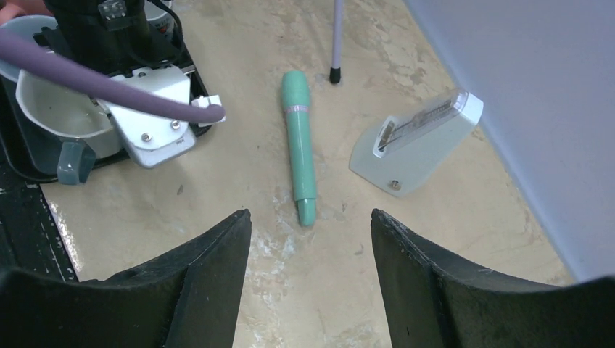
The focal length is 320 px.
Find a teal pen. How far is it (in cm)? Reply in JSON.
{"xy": [295, 87], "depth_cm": 47.4}
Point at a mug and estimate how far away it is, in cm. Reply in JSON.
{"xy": [58, 109], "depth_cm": 29.1}
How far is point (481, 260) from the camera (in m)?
0.540
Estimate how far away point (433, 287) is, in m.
0.077
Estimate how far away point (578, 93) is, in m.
0.505
